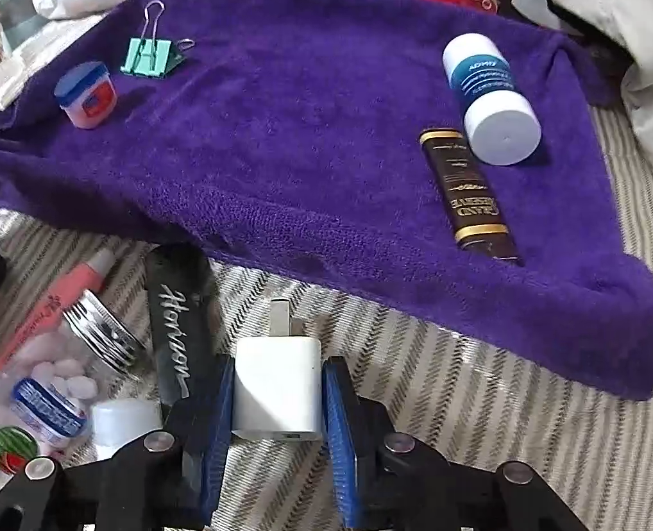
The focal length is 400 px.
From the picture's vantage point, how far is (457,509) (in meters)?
0.065

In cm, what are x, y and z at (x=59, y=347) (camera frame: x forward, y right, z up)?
(10.4, -8.5, -2.7)

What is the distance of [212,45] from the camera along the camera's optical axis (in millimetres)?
240

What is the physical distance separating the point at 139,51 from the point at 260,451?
0.253 meters

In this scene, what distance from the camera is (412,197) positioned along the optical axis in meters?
0.166

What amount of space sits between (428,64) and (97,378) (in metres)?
0.246

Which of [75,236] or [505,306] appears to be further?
[75,236]

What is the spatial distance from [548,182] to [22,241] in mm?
272

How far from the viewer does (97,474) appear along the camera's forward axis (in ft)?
0.212

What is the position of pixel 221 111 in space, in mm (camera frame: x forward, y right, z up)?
(198, -56, 85)

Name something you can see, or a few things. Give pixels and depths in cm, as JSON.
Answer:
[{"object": "white square plug charger", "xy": [276, 388], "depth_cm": 10.4}]

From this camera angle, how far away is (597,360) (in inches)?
4.51

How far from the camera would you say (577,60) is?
7.61 inches

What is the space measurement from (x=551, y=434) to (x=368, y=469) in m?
0.089

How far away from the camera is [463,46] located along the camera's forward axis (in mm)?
181

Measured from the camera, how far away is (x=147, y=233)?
0.487 feet

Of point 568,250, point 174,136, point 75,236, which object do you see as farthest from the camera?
point 174,136

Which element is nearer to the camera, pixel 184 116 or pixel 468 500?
pixel 468 500
